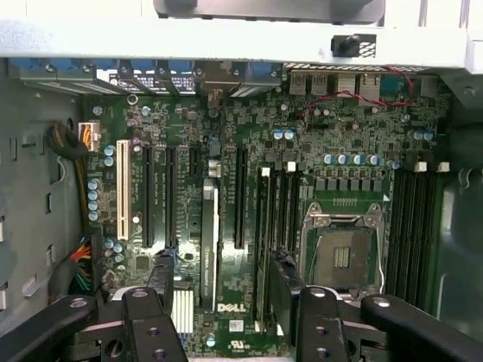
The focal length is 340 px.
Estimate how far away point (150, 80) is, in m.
0.203
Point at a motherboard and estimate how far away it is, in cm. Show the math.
Location: (253, 175)
Opposite edges: (89, 222), (391, 209)
Span in the image = sqrt((391 - 89)^2 + (222 - 209)^2) = 302 px
Actual span: about 27.3 cm
Distance from the camera = focal length * actual span / span in the image = 340 * 27.3 / 302 = 30.7 cm
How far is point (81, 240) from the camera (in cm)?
27.9
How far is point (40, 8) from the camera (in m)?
0.301
